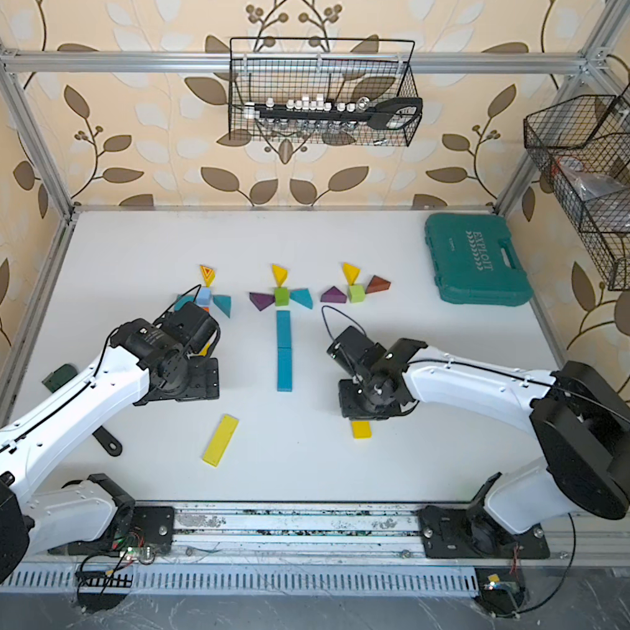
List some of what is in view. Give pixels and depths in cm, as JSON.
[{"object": "yellow triangle block red pattern", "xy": [208, 274], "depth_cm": 106.4}, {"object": "purple triangular prism block", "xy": [261, 300], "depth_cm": 103.4}, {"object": "brown wooden block", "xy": [377, 283], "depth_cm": 104.4}, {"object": "aluminium front rail", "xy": [393, 532], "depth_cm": 76.2}, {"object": "yellow-green rectangular block", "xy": [222, 436], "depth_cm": 85.8}, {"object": "green plastic tool case", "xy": [474, 259], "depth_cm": 105.7}]
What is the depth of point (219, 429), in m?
0.868
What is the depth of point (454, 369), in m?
0.567
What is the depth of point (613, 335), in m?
0.888
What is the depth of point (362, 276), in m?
1.084
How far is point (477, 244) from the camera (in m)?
1.081
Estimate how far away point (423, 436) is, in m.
0.866
